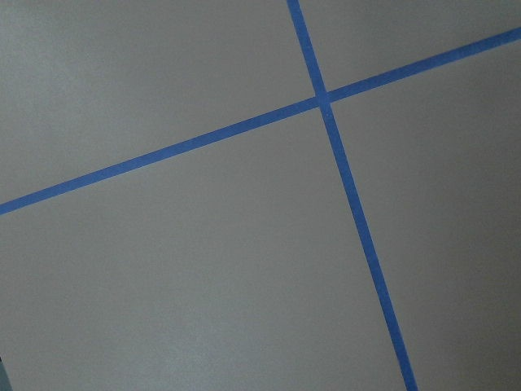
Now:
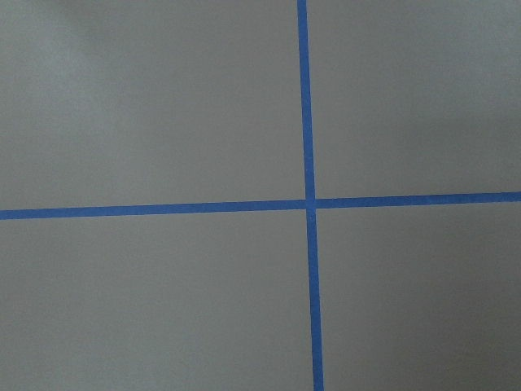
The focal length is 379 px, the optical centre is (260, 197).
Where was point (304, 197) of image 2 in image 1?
[313, 94]
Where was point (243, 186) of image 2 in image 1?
[244, 102]
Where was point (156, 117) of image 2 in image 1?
[127, 54]
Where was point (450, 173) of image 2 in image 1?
[474, 15]
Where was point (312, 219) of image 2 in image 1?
[329, 116]
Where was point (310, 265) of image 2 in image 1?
[340, 166]
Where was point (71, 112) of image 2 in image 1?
[36, 78]
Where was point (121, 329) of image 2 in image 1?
[164, 285]
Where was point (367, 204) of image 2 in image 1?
[386, 81]
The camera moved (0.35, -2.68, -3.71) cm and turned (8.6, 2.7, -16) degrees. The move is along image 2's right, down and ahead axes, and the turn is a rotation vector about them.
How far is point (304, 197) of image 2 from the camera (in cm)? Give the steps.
Same point in image 1: (313, 94)
Lens distortion: small
Without the rotation = (313, 94) rotated by (-8.6, -2.7, 16) degrees = (312, 168)
Shift in y = 168 - 197 = -29 px
Pixels from centre = 168 - 197 = -29 px
Depth = (focal length × move down - pixels from centre × move ahead) / shift = (379 × (-2.68) - (-29) × (-3.71)) / (-29) = (-1015.72 - 107.59) / (-29) = -1123.31 / (-29) = 38.7 cm
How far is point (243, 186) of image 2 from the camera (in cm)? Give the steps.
Same point in image 1: (244, 102)
Lens distortion: small
Without the rotation = (244, 102) rotated by (-8.6, -2.7, 16) degrees = (245, 157)
Shift in y = 157 - 186 = -29 px
Pixels from centre = 157 - 197 = -40 px
Depth = (focal length × move down - pixels from centre × move ahead) / shift = (379 × (-2.68) - (-40) × (-3.71)) / (-29) = (-1015.72 - 148.4) / (-29) = -1164.12 / (-29) = 40.1 cm
